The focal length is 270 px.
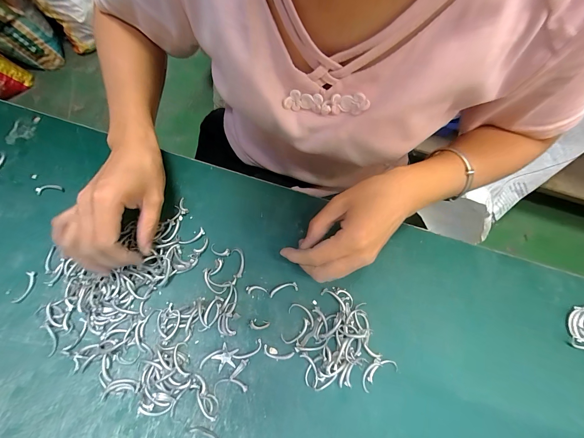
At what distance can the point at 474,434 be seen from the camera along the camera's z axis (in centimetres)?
24.1

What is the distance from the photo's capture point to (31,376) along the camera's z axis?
0.820 feet

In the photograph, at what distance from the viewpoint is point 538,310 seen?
27.7 cm

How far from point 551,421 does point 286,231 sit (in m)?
0.303

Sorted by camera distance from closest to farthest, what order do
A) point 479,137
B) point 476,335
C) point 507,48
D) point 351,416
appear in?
1. point 507,48
2. point 351,416
3. point 476,335
4. point 479,137

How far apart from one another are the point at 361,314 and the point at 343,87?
8.28 inches

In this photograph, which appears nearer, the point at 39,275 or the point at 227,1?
the point at 227,1

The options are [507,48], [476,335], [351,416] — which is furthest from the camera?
[476,335]

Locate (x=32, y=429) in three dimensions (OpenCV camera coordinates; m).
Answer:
(-0.228, 0.185, 0.236)

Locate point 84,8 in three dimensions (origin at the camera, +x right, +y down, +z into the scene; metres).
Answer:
(-1.032, -1.049, 1.338)

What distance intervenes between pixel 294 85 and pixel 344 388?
0.276m

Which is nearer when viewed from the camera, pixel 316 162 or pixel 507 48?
pixel 507 48

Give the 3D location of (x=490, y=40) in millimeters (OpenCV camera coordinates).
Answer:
(128, -115, 173)

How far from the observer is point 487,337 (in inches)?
10.55

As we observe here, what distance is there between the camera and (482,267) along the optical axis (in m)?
0.287

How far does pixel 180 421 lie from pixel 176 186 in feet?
0.763

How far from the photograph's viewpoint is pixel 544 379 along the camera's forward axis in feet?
0.838

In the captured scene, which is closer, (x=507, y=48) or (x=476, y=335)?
(x=507, y=48)

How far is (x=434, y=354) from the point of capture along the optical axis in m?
0.261

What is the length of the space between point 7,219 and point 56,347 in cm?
16.1

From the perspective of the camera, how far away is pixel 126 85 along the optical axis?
0.291 m

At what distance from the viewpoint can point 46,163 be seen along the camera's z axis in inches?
12.86

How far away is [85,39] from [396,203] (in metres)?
1.910
